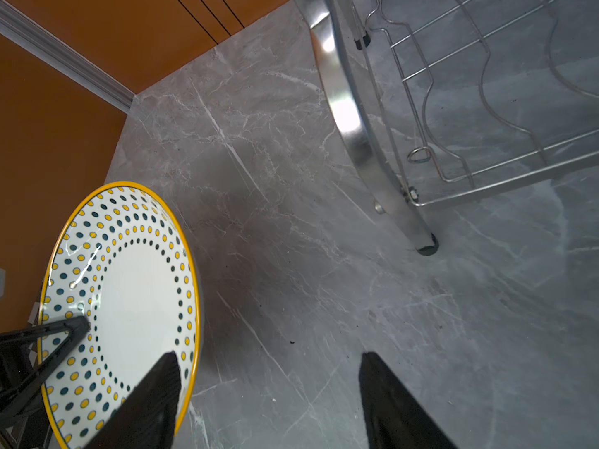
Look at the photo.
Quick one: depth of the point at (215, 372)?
11.4 in

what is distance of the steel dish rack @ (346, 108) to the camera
4.7 in

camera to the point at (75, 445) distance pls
8.4 in

